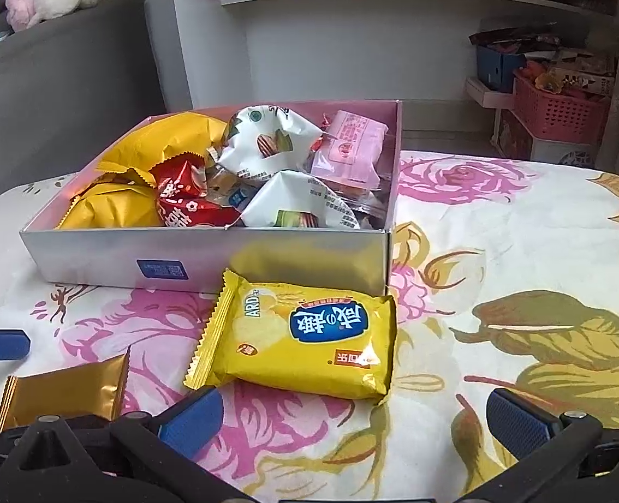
The estimated distance from the yellow packet @ 298,343 to the spot at pixel 545,326 is 0.125 metres.
The distance from the camera to the yellow packet @ 298,343 is 0.165 metres.
The camera depth at the spot at pixel 148,315 is 0.219 metres.
Going straight from the spot at pixel 325,195 to the spot at pixel 298,95 covers 1.042 metres.
